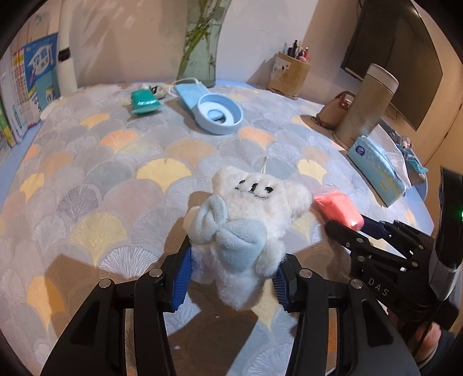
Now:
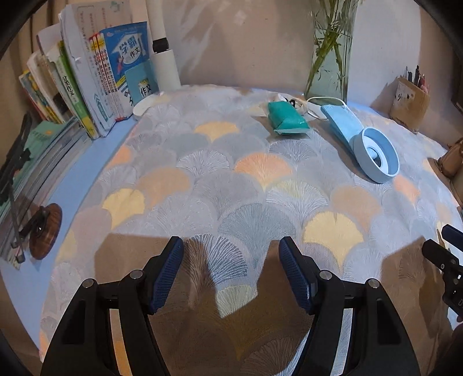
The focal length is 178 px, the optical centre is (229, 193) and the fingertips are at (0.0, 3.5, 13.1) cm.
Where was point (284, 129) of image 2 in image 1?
[137, 109]
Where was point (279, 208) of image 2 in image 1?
[123, 161]
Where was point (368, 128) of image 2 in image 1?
[210, 94]
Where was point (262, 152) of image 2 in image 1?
[120, 130]
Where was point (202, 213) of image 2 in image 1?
[76, 174]
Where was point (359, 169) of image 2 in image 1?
[200, 127]
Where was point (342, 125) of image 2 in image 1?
[189, 98]
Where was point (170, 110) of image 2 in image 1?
[65, 111]
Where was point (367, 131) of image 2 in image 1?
[207, 97]
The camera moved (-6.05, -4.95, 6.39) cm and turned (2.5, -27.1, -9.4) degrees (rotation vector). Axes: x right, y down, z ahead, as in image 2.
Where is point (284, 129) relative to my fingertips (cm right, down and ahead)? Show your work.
Same point in image 1: (137, 109)
Lens distortion: too large to triangulate
Depth ~ 18.4 cm
Right of the camera ~ 6.1 cm
Down from the camera ~ -7.2 cm
From the fingertips = (right, down, depth) - fingertips = (6.1, -7.2, 18.4) - (0.0, 3.5, 13.1) = (6.1, -10.7, 5.3) cm
Between the fingers? no
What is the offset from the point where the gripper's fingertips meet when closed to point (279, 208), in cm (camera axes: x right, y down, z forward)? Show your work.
Same point in image 1: (123, 161)
Lens distortion: too large to triangulate
Depth ~ 13.8 cm
Right of the camera = (x - centre x) * depth / focal length = (279 - 229) * 13.8 / 178 = 3.9 cm
Down from the camera = (y - centre y) * depth / focal length = (208 - 193) * 13.8 / 178 = 1.2 cm
From the fingertips = (right, down, depth) - fingertips = (3.9, 1.2, 13.8) - (0.0, 3.5, 13.1) = (3.9, -2.3, 0.7) cm
Between the fingers? no
